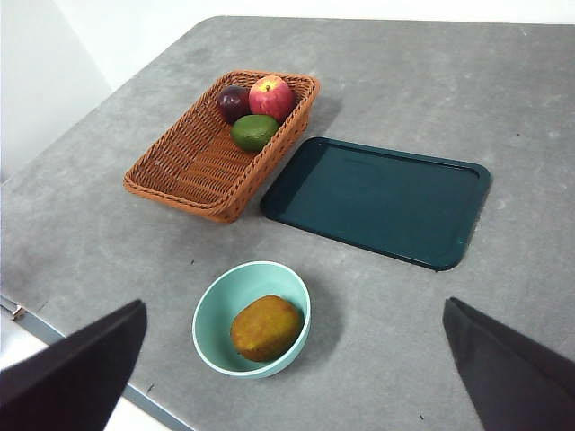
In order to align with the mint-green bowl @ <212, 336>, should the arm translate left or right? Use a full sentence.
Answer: To reach the mint-green bowl @ <212, 336>, the hand has to go left.
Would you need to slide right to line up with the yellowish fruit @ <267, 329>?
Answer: no
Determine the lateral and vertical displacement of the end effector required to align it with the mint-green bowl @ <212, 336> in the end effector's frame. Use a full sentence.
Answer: Aligning the claw with the mint-green bowl @ <212, 336> in gripper coordinates takes 0.08 m left and 0.19 m down.
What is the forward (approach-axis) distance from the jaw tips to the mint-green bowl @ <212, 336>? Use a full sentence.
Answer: Projected onto the approach axis, the distance from the fingertips to the mint-green bowl @ <212, 336> comes to 0.24 m.
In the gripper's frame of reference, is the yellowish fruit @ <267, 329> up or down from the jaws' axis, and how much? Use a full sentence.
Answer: The up/down offset of the yellowish fruit @ <267, 329> from the tool axis, in gripper coordinates, is 0.18 m down.
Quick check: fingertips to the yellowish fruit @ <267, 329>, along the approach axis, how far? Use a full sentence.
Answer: The approach depth from the fingertips to the yellowish fruit @ <267, 329> is about 0.23 m.
